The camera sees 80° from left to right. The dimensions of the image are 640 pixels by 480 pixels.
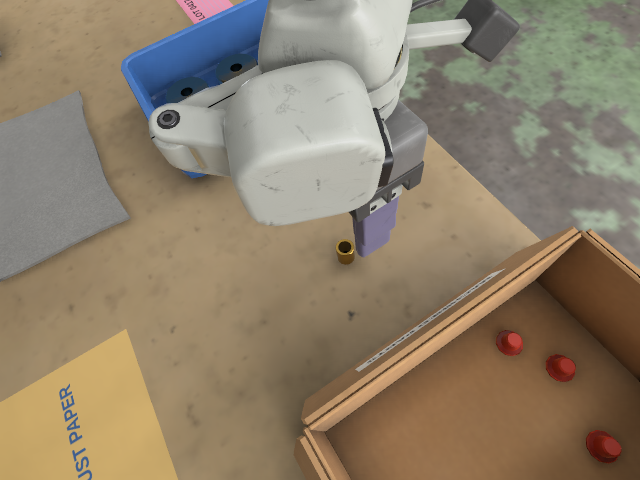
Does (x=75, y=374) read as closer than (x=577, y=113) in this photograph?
Yes

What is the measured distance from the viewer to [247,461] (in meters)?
0.336

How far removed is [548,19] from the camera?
1797 mm

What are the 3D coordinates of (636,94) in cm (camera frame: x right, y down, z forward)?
(128.5, -59.1, 153.4)

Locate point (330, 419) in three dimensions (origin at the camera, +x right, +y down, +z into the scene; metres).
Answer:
(0.008, 0.130, 0.273)

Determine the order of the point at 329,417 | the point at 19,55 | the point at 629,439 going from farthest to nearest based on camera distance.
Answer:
the point at 19,55, the point at 629,439, the point at 329,417

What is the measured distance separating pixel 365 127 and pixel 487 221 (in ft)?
1.072

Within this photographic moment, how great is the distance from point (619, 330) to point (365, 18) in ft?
1.090

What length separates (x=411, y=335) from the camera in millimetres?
302

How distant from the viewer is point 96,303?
1.395 feet

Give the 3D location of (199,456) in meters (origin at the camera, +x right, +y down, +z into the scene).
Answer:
(-0.109, 0.196, 0.342)

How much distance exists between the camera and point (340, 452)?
328 mm

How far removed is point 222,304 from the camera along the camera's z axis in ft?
1.337

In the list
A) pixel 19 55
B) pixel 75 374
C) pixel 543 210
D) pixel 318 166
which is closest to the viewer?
pixel 318 166

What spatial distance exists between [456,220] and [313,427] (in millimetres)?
273

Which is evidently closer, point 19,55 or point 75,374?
point 75,374

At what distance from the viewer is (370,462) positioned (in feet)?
1.055

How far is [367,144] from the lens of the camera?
0.136m

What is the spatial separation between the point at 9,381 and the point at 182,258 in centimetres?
21.2

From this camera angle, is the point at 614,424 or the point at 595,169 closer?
the point at 614,424

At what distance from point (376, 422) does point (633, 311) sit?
0.223 m

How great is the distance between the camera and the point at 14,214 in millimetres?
494

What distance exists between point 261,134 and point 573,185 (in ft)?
5.153
